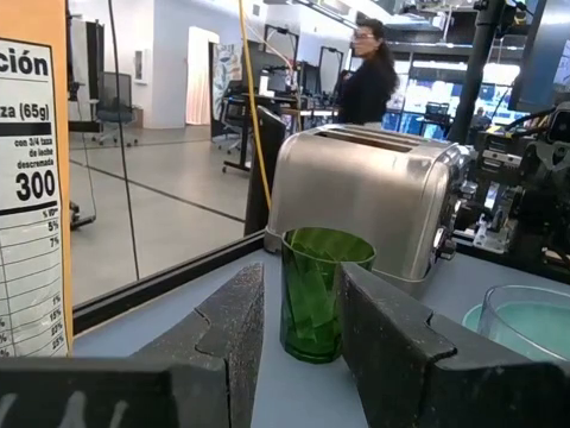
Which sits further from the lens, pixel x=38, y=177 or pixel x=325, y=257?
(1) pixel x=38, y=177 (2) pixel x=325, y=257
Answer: 2
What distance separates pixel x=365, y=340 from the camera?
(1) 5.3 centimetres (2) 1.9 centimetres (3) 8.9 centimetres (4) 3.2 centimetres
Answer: 3
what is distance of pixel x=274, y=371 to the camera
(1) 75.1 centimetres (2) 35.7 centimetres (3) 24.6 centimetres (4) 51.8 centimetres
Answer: 2
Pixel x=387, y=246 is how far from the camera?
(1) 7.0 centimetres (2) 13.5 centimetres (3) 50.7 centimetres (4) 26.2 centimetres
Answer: 3
